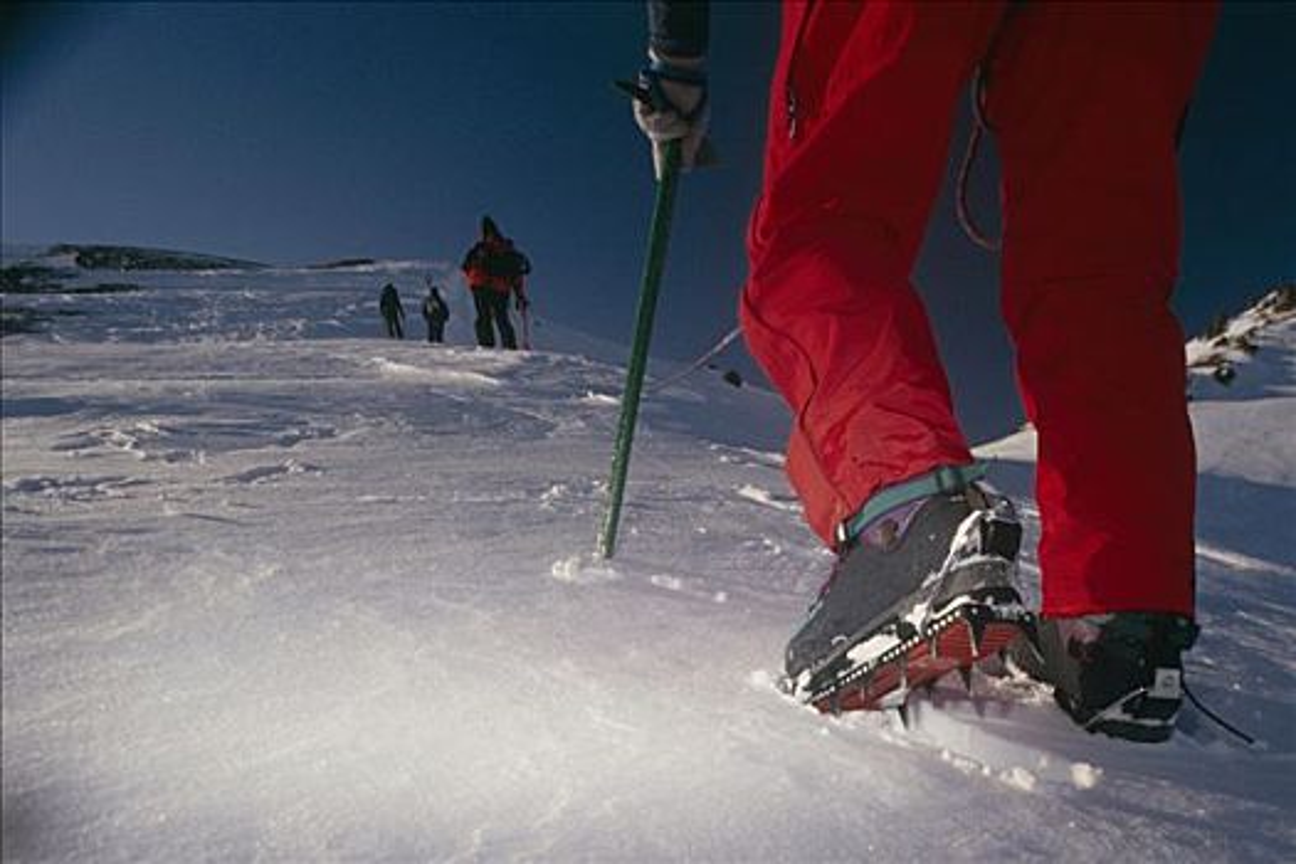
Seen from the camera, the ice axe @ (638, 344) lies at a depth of 1.79 meters.
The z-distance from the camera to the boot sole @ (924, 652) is 1.20 meters.
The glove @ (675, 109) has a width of 0.10 meters.
